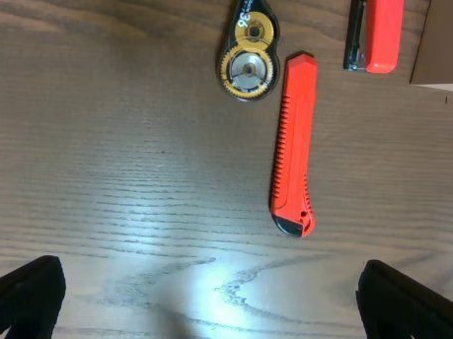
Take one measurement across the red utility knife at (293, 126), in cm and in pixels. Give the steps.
Actual span ≈ 14.6 cm
Endpoints: (292, 235), (295, 56)
Span in the image = √((295 − 292)² + (235 − 56)²) = 179 px
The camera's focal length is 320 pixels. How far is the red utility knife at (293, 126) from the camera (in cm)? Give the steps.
Distance = focal length × actual span ÷ span in the image = 320 × 14.6 ÷ 179 = 26.1 cm
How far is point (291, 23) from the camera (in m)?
0.249
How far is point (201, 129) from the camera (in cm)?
25.9
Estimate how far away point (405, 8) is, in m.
0.256
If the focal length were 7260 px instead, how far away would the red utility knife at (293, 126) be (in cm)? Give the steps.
Distance = focal length × actual span ÷ span in the image = 7260 × 14.6 ÷ 179 = 592.2 cm
